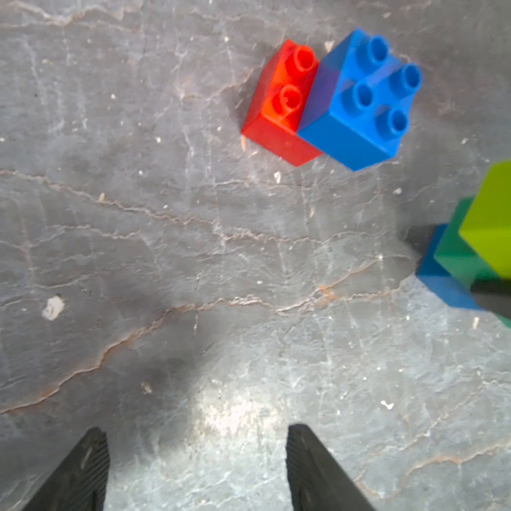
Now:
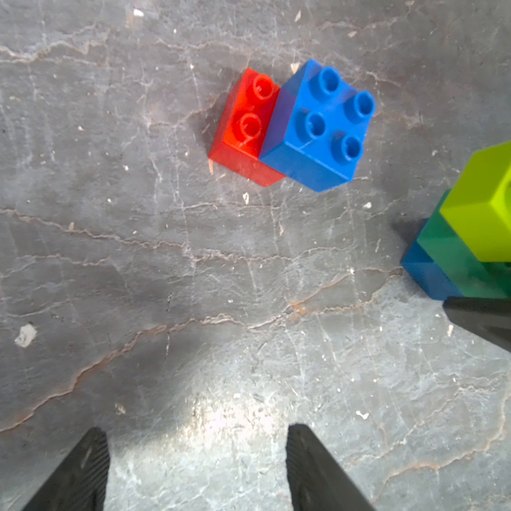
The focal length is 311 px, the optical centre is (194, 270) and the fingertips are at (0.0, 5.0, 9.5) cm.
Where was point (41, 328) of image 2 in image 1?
[69, 301]
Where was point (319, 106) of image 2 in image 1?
[366, 77]
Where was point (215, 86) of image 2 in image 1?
[249, 60]
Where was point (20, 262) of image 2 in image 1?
[49, 232]
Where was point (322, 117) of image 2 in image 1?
[370, 87]
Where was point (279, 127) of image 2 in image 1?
[321, 100]
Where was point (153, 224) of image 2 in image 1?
[184, 199]
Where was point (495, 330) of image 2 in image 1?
out of view
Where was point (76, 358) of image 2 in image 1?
[103, 333]
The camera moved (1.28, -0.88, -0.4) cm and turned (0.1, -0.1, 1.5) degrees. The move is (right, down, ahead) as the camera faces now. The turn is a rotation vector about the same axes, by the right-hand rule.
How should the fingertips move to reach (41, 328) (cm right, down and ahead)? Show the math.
Same point in image 1: (69, 301)
Lens distortion: small
Corrected for the turn = (69, 301) rotated by (-0.1, 0.1, -1.5) degrees = (70, 305)
Parallax in x = 70 − 41 = 29 px
Pixels from centre = 70 − 194 = -124 px
Depth = (focal length × move right − pixels from centre × move ahead) / parallax = (311 × 1.28 − (-124) × (-0.4)) / 29 = (398.08 − 49.6) / 29 = 348.48 / 29 = 12.0 cm
Right of the camera = (x − centre x) × depth / focal length = (41 − 194) × 12.0 / 311 = -5.9 cm
Down from the camera = (y − centre y) × depth / focal length = (328 − 270) × 12.0 / 311 = 2.2 cm
Offset = (right, down, depth) − fingertips = (-5.9, 2.2, 12.0) − (0.0, 5.0, 9.5) = (-5.9, -2.8, 2.5) cm
Between the fingers? no
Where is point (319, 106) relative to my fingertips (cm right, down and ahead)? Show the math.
Same point in image 1: (366, 77)
Lens distortion: small
Corrected for the turn = (366, 77) rotated by (-0.1, 0.1, -1.5) degrees = (361, 73)
Parallax in x = 361 − 319 = 42 px
Pixels from centre = 361 − 194 = 167 px
Depth = (focal length × move right − pixels from centre × move ahead) / parallax = (311 × 1.28 − 167 × (-0.4)) / 42 = (398.08 − (-66.8)) / 42 = 464.88 / 42 = 11.1 cm
Right of the camera ≈ 4.5 cm
Down from the camera ≈ -5.5 cm
Offset = (right, down, depth) − fingertips = (4.5, -5.5, 11.1) − (0.0, 5.0, 9.5) = (4.5, -10.5, 1.6) cm
Between the fingers? no
